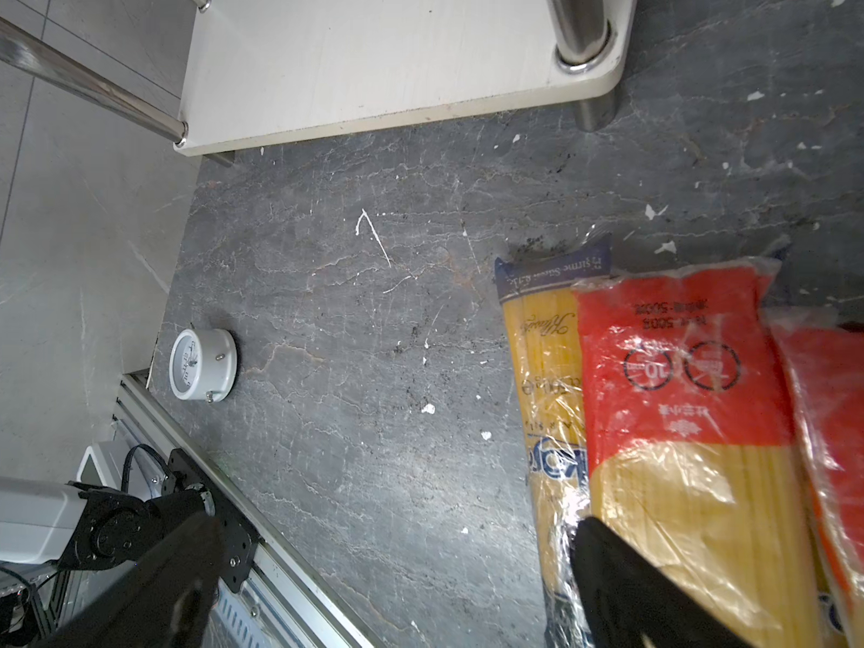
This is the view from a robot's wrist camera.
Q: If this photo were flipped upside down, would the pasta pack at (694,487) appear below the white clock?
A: No.
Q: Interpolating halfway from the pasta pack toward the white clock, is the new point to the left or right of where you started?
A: Left.
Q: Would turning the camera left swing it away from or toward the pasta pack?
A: Away from.
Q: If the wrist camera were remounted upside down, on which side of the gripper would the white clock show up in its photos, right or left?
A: Right.
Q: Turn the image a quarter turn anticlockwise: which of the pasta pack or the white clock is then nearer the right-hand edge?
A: The pasta pack.
